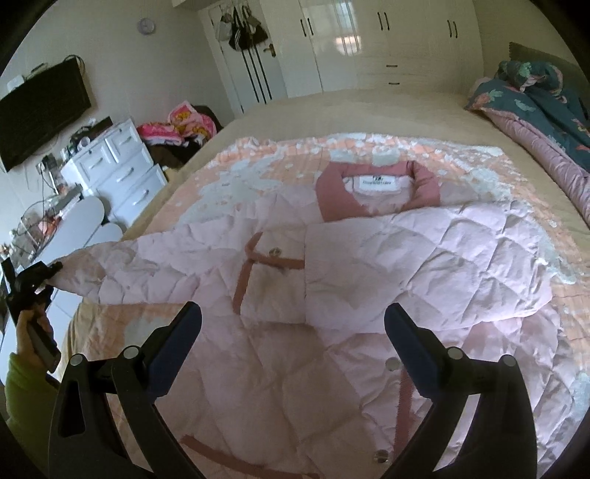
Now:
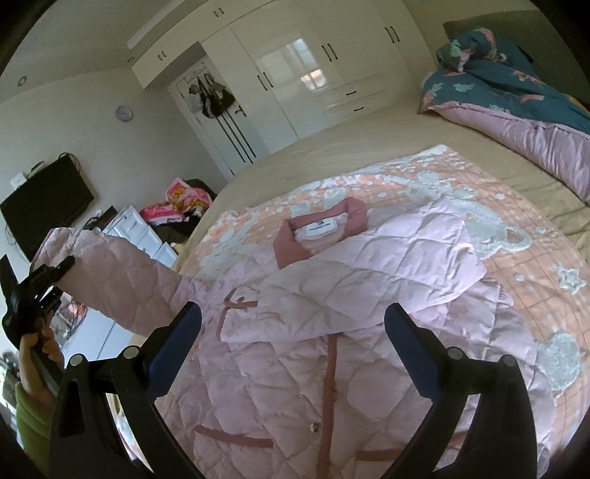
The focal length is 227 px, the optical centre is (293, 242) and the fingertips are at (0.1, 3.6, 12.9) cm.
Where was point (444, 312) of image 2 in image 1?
[519, 326]
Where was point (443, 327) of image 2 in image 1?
[519, 343]
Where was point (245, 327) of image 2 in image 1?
[286, 299]
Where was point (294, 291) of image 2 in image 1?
[366, 259]
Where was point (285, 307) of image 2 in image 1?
[352, 280]
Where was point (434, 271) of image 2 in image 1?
[523, 279]
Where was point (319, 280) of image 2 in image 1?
[398, 252]
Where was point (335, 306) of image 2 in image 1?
[423, 294]
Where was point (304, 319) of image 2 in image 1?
[384, 304]
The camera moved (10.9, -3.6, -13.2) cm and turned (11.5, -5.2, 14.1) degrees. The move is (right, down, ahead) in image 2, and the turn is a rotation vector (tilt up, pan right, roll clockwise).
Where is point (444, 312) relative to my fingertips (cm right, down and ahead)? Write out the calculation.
Same point in image 1: (519, 326)
Lens distortion: too large to triangulate
Depth ≈ 23.6 cm
Right of the camera ≈ 19.5 cm
Down from the camera ≈ 9.0 cm
From the fingertips = (right, down, depth) − fingertips = (19.5, 9.0, 23.6) − (0.1, 3.6, 12.9) = (19.4, 5.4, 10.7) cm
Would the fingertips close on that exact spot? no
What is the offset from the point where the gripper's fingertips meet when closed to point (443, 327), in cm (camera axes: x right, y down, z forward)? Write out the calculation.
Same point in image 1: (519, 343)
Lens distortion: too large to triangulate
Depth ≈ 22.4 cm
Right of the camera ≈ 18.7 cm
Down from the camera ≈ 10.6 cm
From the fingertips = (right, down, depth) − fingertips = (18.7, 10.6, 22.4) − (0.1, 3.6, 12.9) = (18.6, 7.0, 9.5) cm
Would the fingertips close on that exact spot? no
